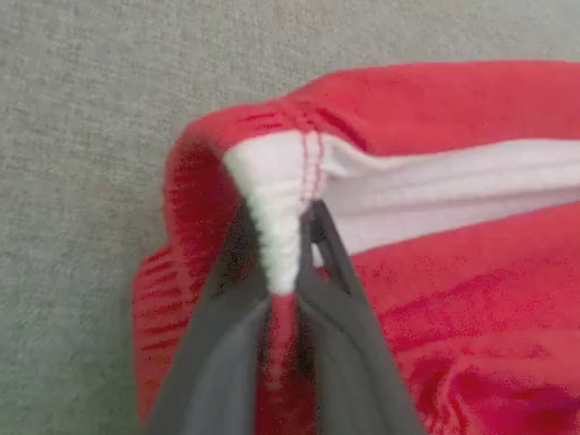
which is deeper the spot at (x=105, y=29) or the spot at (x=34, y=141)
the spot at (x=105, y=29)

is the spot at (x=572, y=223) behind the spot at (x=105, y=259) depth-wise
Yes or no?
yes

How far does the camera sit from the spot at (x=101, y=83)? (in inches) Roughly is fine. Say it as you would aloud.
five inches

